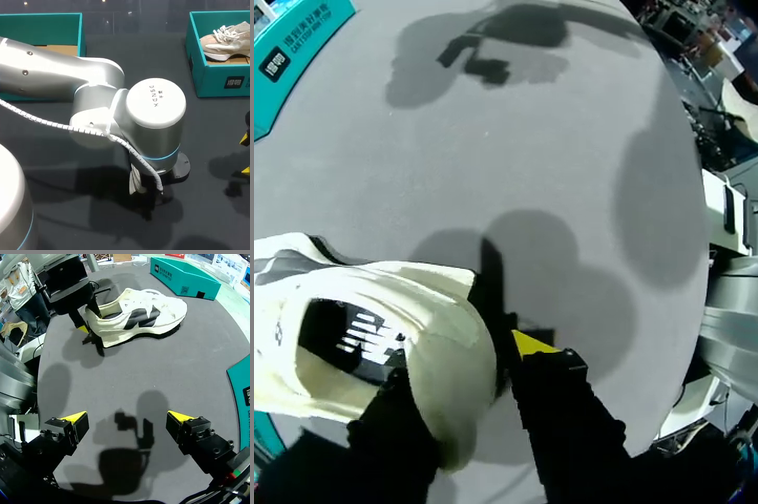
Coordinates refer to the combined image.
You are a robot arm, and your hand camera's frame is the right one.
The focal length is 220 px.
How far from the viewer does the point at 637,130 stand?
6.87 inches

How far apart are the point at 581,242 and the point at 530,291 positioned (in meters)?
0.054

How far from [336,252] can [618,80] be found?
35.1cm

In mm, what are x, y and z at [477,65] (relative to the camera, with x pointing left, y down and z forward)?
(26, -194, 170)

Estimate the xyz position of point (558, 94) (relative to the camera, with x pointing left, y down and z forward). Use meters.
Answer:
(-0.054, -0.153, 0.172)

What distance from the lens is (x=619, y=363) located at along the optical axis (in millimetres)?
162

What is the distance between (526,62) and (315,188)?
25.7cm

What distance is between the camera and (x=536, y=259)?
0.536 ft

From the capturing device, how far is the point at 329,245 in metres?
0.155

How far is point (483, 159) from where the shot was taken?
0.165m

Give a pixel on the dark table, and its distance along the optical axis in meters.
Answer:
(512, 138), 0.167 meters

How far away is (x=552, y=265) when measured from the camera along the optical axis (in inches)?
6.44

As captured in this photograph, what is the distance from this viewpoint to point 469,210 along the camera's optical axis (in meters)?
0.163

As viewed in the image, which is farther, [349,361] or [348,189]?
[348,189]

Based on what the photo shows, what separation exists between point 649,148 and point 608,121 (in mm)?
51

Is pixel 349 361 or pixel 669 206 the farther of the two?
pixel 669 206

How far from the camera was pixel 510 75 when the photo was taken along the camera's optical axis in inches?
6.72
